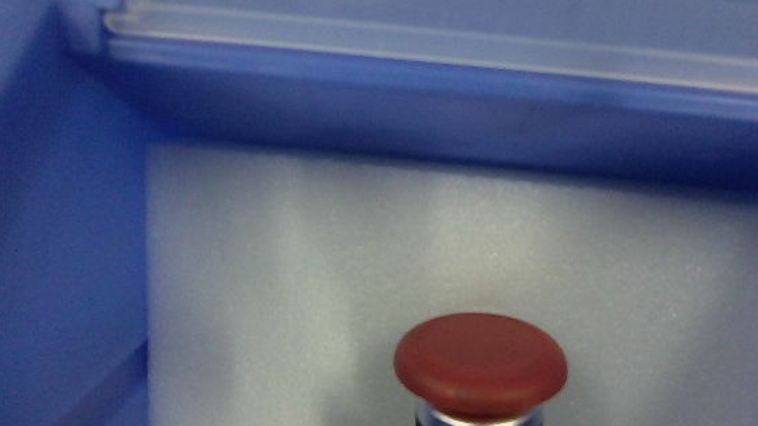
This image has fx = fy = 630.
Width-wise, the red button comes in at 1.6 inches.
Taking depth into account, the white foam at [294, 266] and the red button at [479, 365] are 2.1 inches apart.
